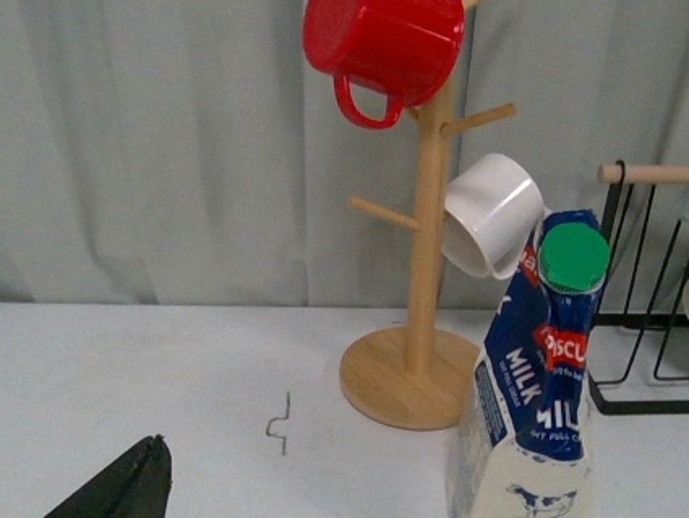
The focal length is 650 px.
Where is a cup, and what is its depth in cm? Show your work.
Location: (383, 28)
Endpoints: (303, 18), (451, 70)
Size in the image = √((451 − 303)² + (70 − 18)²) = 157 px
True size ≈ 9.1 cm
Distance = focal length × true size / size in the image = 650 × 9.1 / 157 = 37.7 cm
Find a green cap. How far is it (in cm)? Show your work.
Location: (574, 249)
Endpoints: (540, 257), (608, 257)
Size in the image = 608 − 540 = 68 px
True size ≈ 3.0 cm
Distance = focal length × true size / size in the image = 650 × 3.0 / 68 = 28.7 cm
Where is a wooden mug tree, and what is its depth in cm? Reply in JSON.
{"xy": [404, 377], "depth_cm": 51.4}
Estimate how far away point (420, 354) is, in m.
0.507
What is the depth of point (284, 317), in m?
0.611
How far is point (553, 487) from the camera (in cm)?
32.4
